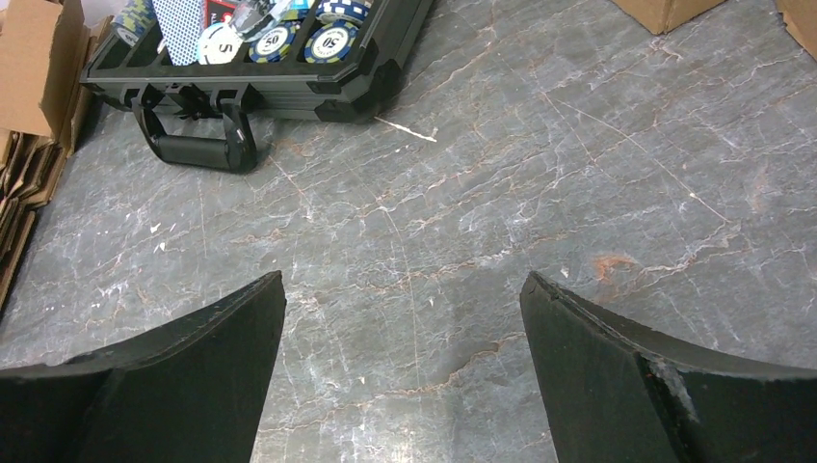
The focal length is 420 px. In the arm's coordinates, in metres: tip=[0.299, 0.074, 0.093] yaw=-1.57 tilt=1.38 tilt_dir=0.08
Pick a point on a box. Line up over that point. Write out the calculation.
Box: pixel (795, 21)
Where the gripper would land: (462, 334)
Gap right in the picture ≈ 0.191 m
Gap up in the picture ≈ 0.146 m
Picture right, in the arm's axes = (cos(yaw), sin(yaw)) = (cos(-1.57), sin(-1.57)) = (0.001, -1.000)
Picture up, in the arm's axes = (-sin(yaw), cos(yaw)) = (1.000, 0.001)
Move = gap right * picture right + gap up * picture up = 0.191 * (0.001, -1.000) + 0.146 * (1.000, 0.001) = (0.146, -0.191) m
New position = tip + move = (0.299, 0.074) + (0.146, -0.191) = (0.445, -0.117) m
Distance to move = sqrt(0.146^2 + (-0.191)^2) = 0.240 m
Lined up already (within 0.02 m)? 0.240 >= 0.02, so no
